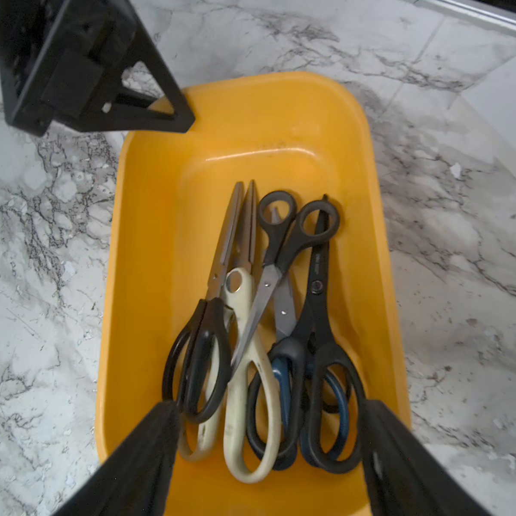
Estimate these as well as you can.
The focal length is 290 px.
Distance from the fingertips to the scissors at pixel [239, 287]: 114 mm.
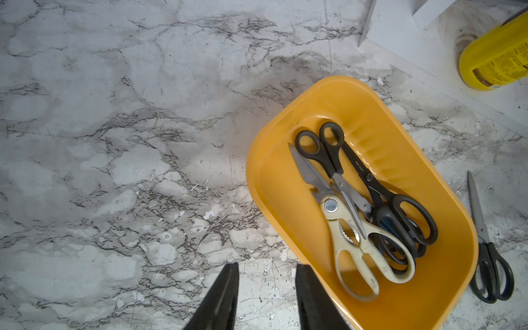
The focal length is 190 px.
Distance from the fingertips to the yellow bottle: 380 mm.
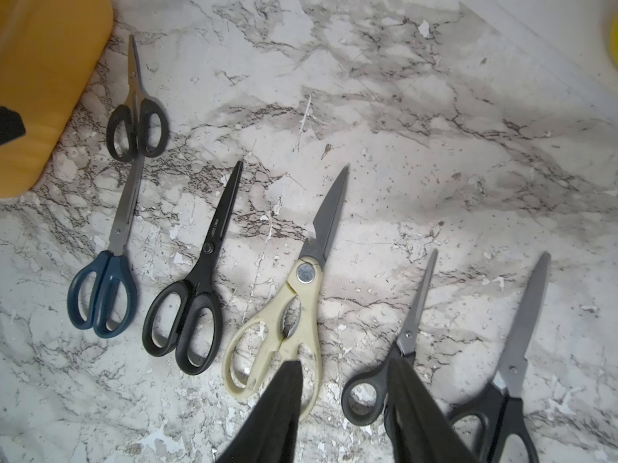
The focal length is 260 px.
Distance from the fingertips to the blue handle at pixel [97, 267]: 262 mm.
